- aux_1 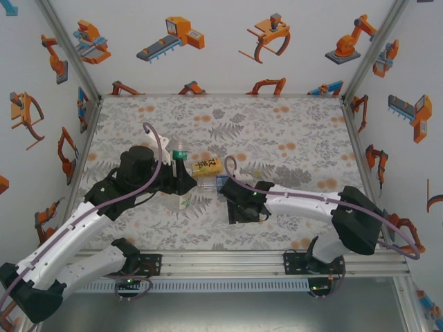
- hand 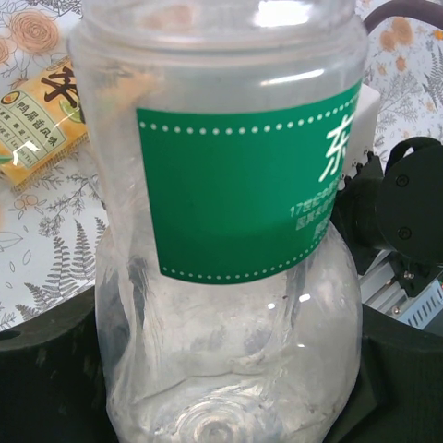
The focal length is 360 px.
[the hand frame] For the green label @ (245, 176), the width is 4.1cm.
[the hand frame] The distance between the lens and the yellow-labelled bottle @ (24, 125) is 26.1cm.
